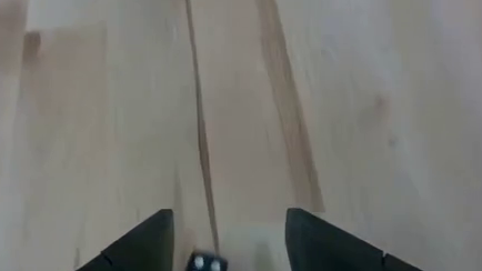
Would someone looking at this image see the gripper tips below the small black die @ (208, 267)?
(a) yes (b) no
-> b
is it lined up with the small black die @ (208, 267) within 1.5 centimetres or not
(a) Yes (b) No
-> b
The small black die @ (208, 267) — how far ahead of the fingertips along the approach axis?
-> 17 millimetres.
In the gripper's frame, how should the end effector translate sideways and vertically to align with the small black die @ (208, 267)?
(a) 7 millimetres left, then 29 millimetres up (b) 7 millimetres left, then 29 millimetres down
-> b
